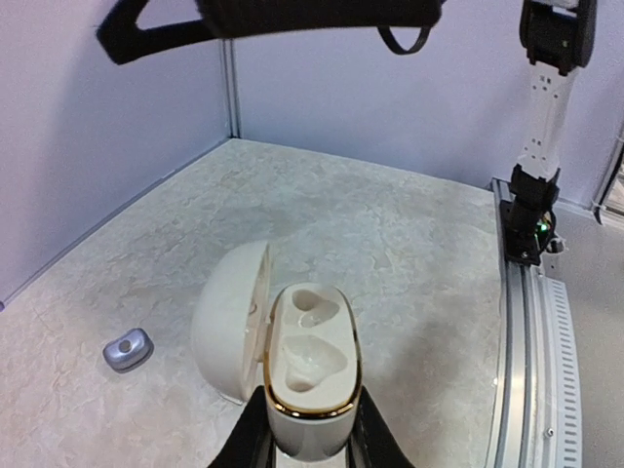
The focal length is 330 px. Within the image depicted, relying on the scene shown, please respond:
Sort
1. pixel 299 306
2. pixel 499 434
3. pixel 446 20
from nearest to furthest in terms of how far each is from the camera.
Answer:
pixel 299 306
pixel 499 434
pixel 446 20

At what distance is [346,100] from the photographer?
0.780 meters

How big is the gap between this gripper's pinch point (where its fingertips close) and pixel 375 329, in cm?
32.5

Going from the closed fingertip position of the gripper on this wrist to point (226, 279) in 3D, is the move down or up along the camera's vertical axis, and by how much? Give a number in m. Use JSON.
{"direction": "up", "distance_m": 0.041}

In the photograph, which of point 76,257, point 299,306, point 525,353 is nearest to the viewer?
point 299,306

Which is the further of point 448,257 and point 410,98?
point 410,98

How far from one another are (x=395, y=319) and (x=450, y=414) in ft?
0.478

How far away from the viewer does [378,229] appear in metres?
0.562

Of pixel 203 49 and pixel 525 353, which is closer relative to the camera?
pixel 525 353

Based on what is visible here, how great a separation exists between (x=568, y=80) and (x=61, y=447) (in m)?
0.760

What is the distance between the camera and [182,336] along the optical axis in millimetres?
383

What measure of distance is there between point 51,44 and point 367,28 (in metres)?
0.647

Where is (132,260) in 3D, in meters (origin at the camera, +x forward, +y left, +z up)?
(0.493, 0.292, -0.052)

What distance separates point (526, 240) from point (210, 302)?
1.998 feet

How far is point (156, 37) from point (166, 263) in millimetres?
446

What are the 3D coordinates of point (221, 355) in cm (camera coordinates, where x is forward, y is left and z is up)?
(6.6, 1.9, -2.7)

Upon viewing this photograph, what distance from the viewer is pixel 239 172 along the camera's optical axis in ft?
2.406

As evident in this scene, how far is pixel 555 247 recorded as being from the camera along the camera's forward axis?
515 mm

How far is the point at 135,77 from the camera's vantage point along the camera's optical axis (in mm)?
581

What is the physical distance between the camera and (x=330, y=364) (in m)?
0.069

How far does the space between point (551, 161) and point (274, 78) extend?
0.691 m

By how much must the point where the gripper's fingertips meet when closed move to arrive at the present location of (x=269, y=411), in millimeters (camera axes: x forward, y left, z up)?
(-26, 9, 12)

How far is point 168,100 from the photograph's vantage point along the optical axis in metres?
0.689

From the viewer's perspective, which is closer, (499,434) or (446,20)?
(499,434)

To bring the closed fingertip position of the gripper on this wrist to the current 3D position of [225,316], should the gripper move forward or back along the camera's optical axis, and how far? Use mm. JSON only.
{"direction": "back", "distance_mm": 23}

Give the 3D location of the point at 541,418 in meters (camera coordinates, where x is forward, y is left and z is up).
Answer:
(0.274, -0.267, -0.218)

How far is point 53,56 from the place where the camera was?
0.397 metres
